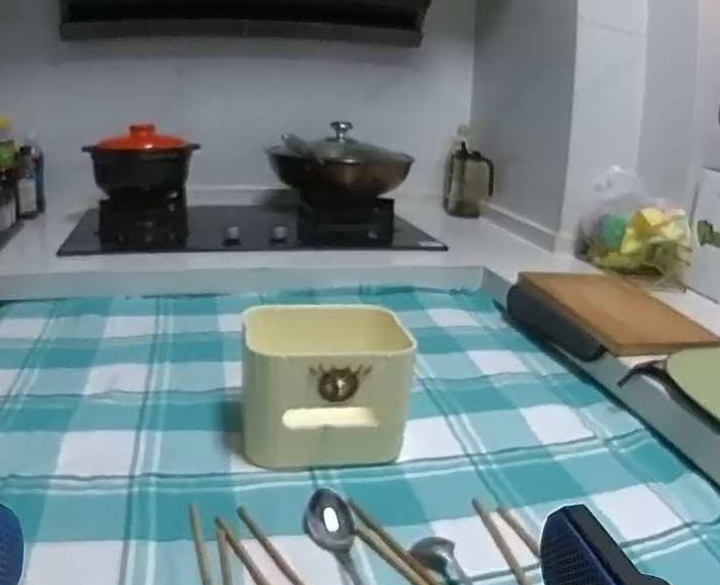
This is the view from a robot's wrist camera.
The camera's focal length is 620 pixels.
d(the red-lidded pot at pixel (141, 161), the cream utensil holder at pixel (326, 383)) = 78.3 cm
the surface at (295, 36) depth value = 146.5 cm
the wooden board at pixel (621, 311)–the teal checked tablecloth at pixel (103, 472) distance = 74.3 cm
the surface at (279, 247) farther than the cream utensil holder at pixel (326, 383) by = 57.8 cm
